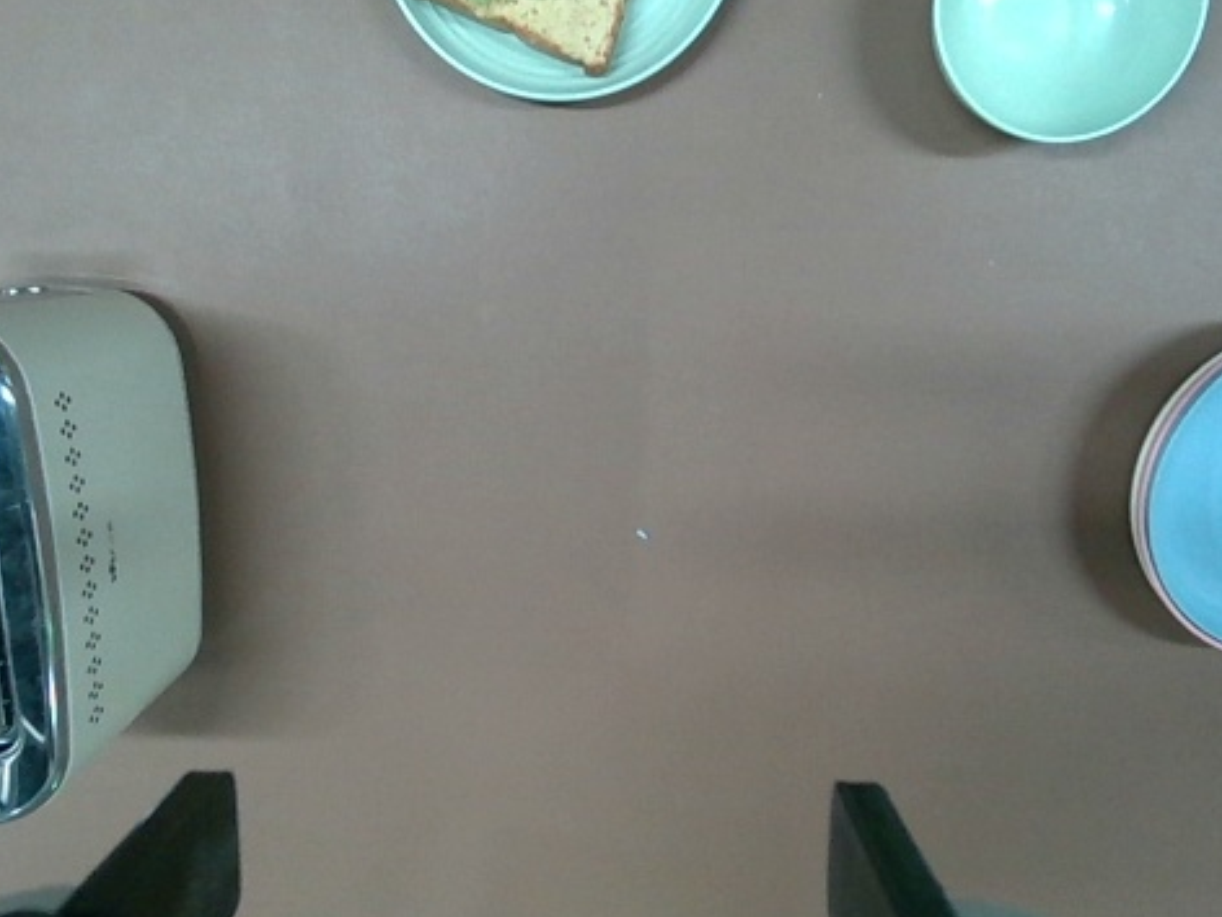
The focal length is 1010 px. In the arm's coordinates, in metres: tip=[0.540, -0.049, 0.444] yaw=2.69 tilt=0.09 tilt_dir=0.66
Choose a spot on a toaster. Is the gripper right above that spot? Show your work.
Toaster: at (6, 433)
Spot straight below the gripper: (611, 435)
Gap right in the image ≈ -0.258 m
Gap up in the image ≈ 0.030 m
Image right, in the arm's axes = (cos(yaw), sin(yaw)) = (cos(2.69), sin(2.69)) = (-0.900, 0.436)
Image up, in the arm's axes = (-sin(yaw), cos(yaw)) = (-0.436, -0.900)
Move = gap right × image right + gap up × image up = -0.258 × (-0.900, 0.436) + 0.030 × (-0.436, -0.900) = (0.219, -0.139) m
Target = tip + move = (0.540, -0.049) + (0.219, -0.139) = (0.759, -0.188) m
Distance to move = √(0.219² + (-0.139)²) = 0.259 m
Lined up (within 0.02 m)? 0.259 ≥ 0.02, so no
